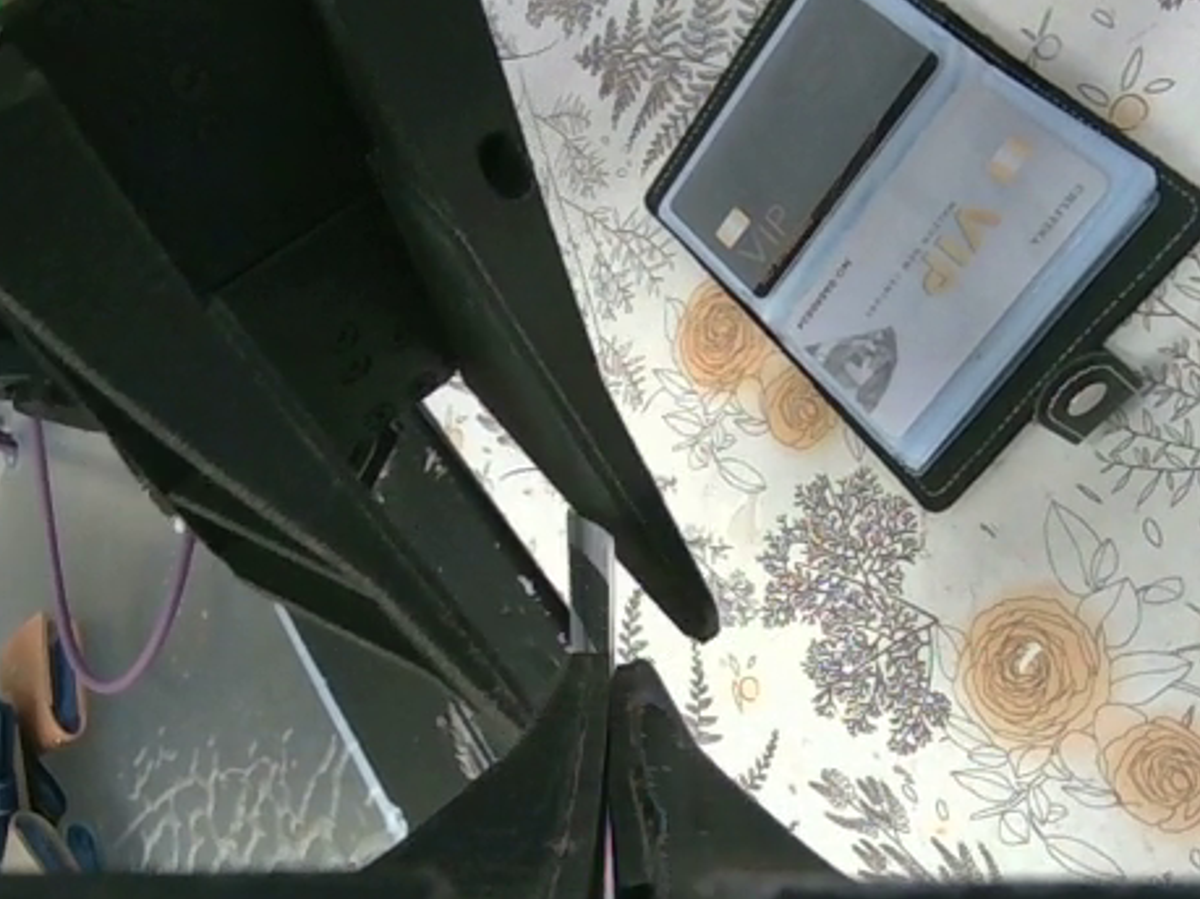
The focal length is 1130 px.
[INFO] physical length of the grey VIP card at pixel (843, 71) (centimeters): 8.4
[INFO] the grey VIP card at pixel (843, 71) distance from the black card holder at pixel (1067, 385) (centimeters): 12.0
[INFO] deeper of the grey VIP card at pixel (843, 71) and the black card holder: grey VIP card
